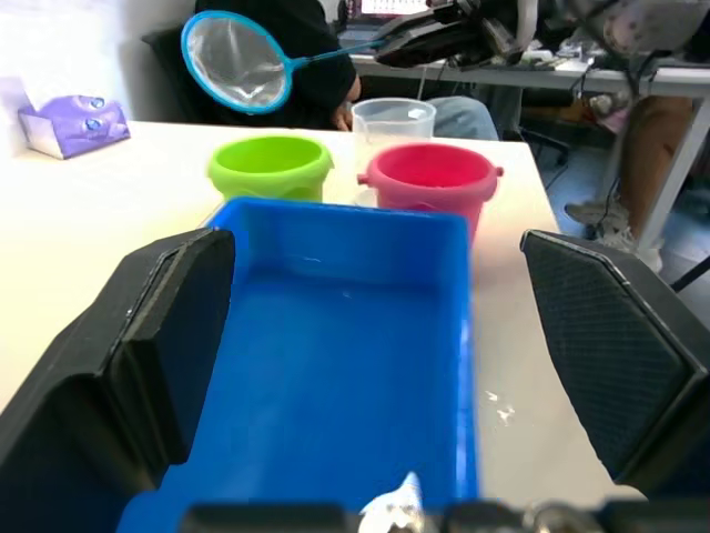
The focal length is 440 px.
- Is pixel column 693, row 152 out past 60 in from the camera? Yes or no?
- no
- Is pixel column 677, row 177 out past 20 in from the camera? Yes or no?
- yes
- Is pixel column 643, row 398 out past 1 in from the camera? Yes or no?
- yes
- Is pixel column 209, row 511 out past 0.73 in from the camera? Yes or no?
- yes
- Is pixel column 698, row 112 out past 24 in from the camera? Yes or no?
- yes
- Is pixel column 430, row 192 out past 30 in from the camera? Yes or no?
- no
